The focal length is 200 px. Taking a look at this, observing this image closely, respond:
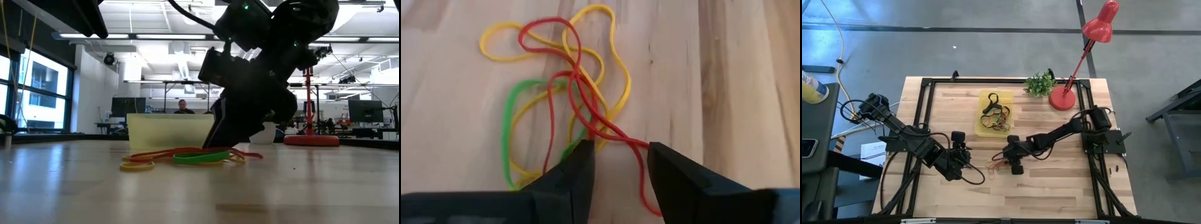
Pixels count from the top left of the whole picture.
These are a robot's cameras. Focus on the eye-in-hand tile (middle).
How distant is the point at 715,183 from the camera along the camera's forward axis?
61 millimetres

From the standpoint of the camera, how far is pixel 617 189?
0.10 metres

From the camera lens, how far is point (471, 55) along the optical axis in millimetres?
130

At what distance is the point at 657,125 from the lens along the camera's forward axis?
112mm

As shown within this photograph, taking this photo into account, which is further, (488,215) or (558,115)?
(558,115)

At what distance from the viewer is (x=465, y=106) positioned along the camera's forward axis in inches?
4.67

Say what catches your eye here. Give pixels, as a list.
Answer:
- red strand (615, 134)

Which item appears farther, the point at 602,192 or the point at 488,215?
the point at 602,192

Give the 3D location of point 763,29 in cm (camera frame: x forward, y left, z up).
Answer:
(13.2, -10.5, 5.5)

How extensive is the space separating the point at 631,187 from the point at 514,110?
7.8 cm

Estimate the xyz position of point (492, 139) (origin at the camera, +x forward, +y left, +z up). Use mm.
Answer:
(111, 62, -15)

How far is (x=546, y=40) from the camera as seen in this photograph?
131 millimetres

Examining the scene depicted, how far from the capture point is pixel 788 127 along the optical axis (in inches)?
4.33

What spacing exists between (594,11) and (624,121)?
0.08 metres

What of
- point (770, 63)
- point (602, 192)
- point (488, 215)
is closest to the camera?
point (488, 215)

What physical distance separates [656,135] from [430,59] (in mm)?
150

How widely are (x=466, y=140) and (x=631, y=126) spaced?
0.09m

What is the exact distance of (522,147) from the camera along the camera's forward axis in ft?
0.36
